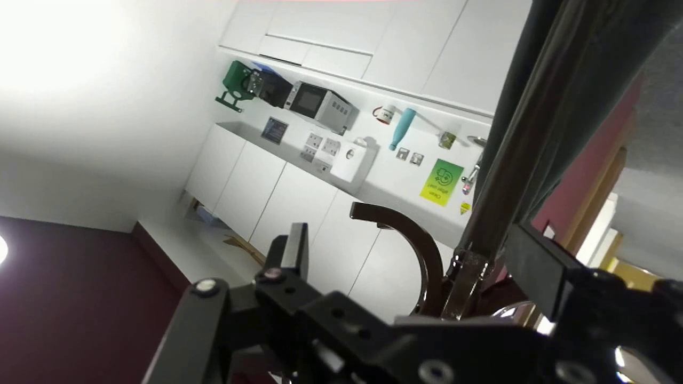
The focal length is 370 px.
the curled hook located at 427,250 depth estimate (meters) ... 0.4
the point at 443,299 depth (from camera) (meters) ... 0.4
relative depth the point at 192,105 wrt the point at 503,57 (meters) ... 1.6
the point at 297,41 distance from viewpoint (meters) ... 2.8
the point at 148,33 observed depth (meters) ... 3.0
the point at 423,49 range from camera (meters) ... 2.1
